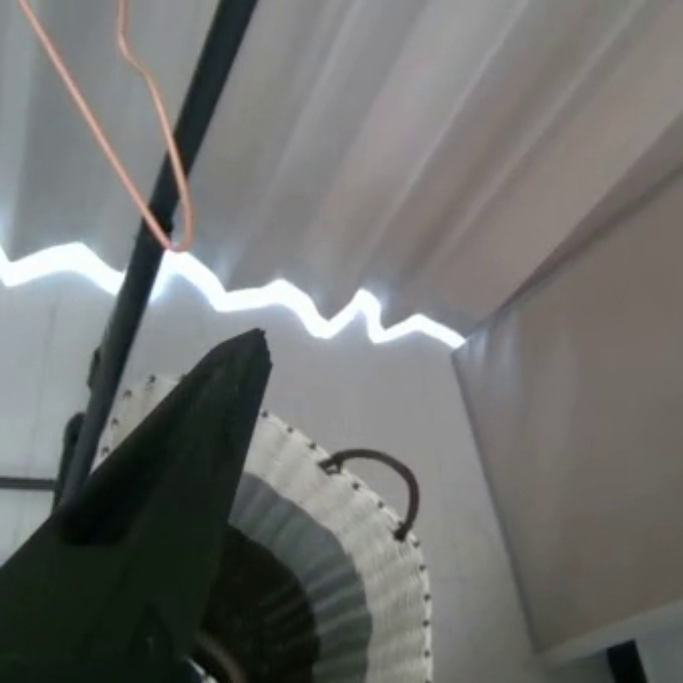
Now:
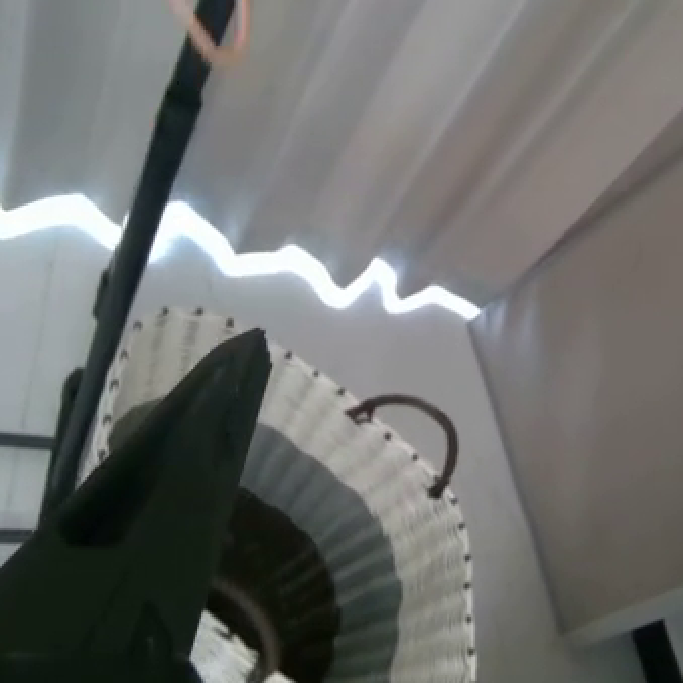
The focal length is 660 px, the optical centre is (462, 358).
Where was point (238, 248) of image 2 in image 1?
[229, 285]
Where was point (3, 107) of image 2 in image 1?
[6, 169]
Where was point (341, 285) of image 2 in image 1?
[327, 316]
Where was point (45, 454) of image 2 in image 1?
[48, 495]
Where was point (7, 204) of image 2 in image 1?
[12, 255]
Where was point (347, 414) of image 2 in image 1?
[319, 465]
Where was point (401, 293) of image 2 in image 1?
[386, 322]
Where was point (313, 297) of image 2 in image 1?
[300, 328]
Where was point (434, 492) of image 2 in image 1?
[398, 535]
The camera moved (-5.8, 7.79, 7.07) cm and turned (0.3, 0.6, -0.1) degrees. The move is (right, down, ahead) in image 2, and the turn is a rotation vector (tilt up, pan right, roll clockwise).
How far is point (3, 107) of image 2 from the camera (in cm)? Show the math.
Same point in image 1: (6, 169)
Lens distortion: small
Corrected for the turn = (6, 169) rotated by (-0.3, -0.6, 0.1) degrees = (-3, 171)
Parallax in y = 171 - 107 = 64 px
Pixels from centre = 171 - 358 = -187 px
Depth = (focal length × move down - pixels from centre × move ahead) / parallax = (660 × 7.79 - (-187) × 7.07) / 64 = (5141.4 - (-1322.09)) / 64 = 6463.49 / 64 = 101.0 cm
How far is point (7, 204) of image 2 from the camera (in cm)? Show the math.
Same point in image 1: (12, 255)
Lens distortion: small
Corrected for the turn = (12, 255) rotated by (-0.3, -0.6, 0.1) degrees = (2, 257)
Parallax in y = 257 - 204 = 53 px
Pixels from centre = 257 - 358 = -101 px
Depth = (focal length × move down - pixels from centre × move ahead) / parallax = (660 × 7.79 - (-101) × 7.07) / 53 = (5141.4 - (-714.07)) / 53 = 5855.47 / 53 = 110.5 cm
